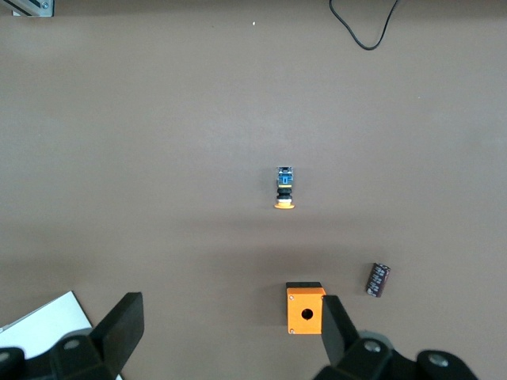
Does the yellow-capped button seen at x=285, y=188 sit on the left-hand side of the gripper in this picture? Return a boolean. False
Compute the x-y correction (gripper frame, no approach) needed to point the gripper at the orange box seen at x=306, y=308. Right by 11.0 centimeters, then down by 20.5 centimeters.
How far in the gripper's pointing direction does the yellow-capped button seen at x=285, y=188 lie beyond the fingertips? 42.5 centimeters.
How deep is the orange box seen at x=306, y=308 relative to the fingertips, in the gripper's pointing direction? 38.5 centimeters.
